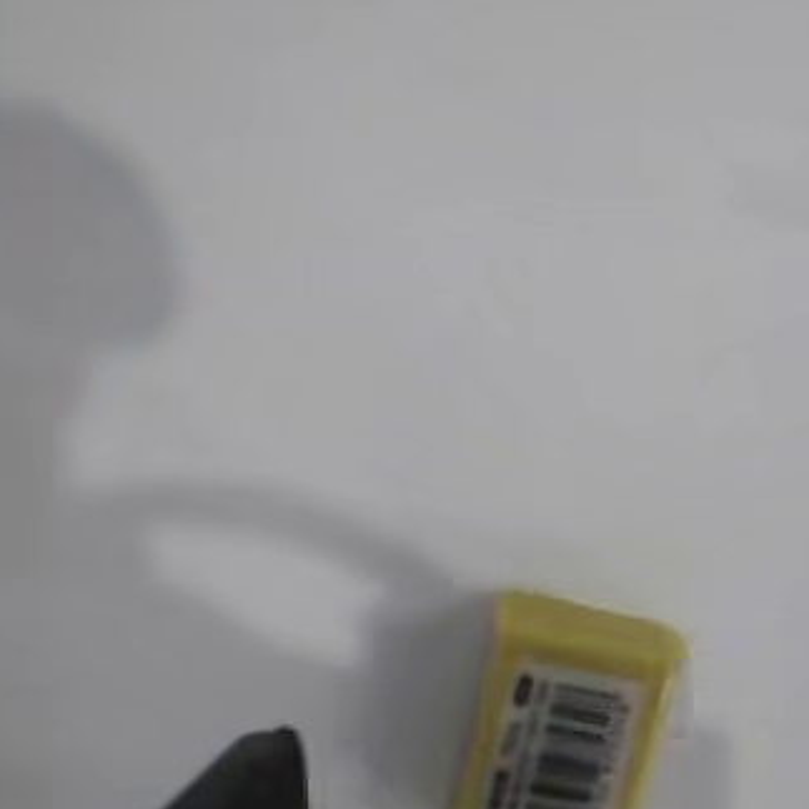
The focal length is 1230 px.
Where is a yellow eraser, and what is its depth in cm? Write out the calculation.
Position in the image: (559, 745)
Endpoints: (467, 728), (652, 771)
Apparent span = sqrt((652 - 467)**2 + (771 - 728)**2) = 190 px
Actual span ~ 2.2 cm
Depth = focal length * actual span / apparent span = 1230 * 2.2 / 190 = 14.2 cm
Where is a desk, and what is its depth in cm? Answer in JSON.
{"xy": [735, 314], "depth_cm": 14.0}
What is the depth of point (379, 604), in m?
0.146
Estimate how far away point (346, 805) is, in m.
0.153
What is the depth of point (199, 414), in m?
0.140
